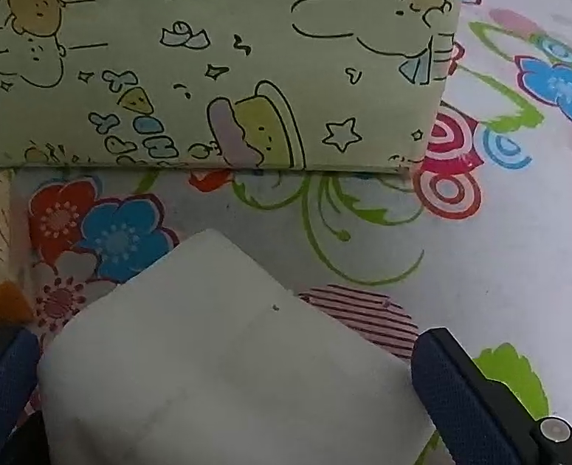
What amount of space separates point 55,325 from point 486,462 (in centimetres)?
12.7

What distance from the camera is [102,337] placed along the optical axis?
10.4 centimetres

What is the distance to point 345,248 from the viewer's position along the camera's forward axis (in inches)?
6.16

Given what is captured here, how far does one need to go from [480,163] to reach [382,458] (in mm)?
139

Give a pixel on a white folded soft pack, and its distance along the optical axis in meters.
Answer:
(230,413), 0.095 meters

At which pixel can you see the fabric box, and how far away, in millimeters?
[184, 43], 129 millimeters

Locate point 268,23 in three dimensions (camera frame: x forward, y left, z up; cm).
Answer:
(12.5, 0.4, 6.2)

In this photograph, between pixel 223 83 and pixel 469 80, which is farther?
pixel 469 80

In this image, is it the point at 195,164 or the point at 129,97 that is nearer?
the point at 129,97

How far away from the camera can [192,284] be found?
11.9cm

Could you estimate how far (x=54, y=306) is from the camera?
13.5 cm

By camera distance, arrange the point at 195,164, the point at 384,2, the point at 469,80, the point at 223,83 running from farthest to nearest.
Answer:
the point at 469,80 > the point at 195,164 > the point at 223,83 > the point at 384,2

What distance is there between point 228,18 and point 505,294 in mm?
129

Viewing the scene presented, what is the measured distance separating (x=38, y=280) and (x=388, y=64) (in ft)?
0.45

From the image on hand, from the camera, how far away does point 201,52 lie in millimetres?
132

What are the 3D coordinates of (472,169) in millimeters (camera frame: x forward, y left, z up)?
(186, -82, 26)

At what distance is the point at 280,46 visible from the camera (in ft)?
0.43

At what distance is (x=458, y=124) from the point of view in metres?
0.21

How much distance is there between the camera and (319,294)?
0.14 meters
